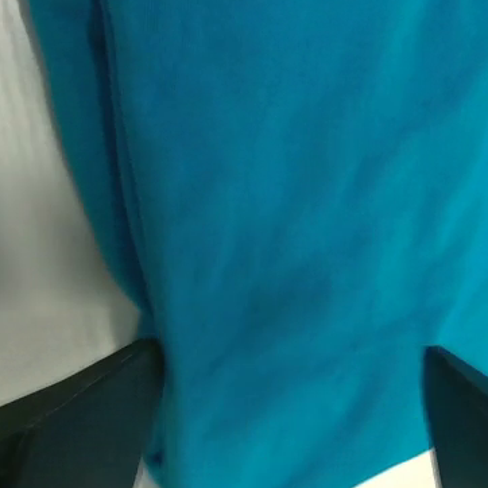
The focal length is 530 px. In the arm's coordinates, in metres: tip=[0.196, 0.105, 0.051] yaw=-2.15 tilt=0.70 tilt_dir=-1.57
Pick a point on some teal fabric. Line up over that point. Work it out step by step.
Teal fabric: at (339, 167)
Spot straight below the gripper: (237, 308)
Offset right in the picture ≈ 0.039 m
Offset up in the picture ≈ 0.040 m
Picture right, in the arm's axes = (cos(yaw), sin(yaw)) = (cos(-2.15), sin(-2.15)) = (-0.547, -0.837)
Picture up, in the arm's axes = (-sin(yaw), cos(yaw)) = (0.837, -0.547)
Move = offset right × picture right + offset up × picture up = 0.039 × (-0.547, -0.837) + 0.040 × (0.837, -0.547) = (0.012, -0.055) m
Target = tip + move = (0.196, 0.105) + (0.012, -0.055) = (0.208, 0.050) m
Length of the move = √(0.012² + (-0.055)²) = 0.056 m
Lined up already (within 0.02 m)? 0.056 ≥ 0.02, so no
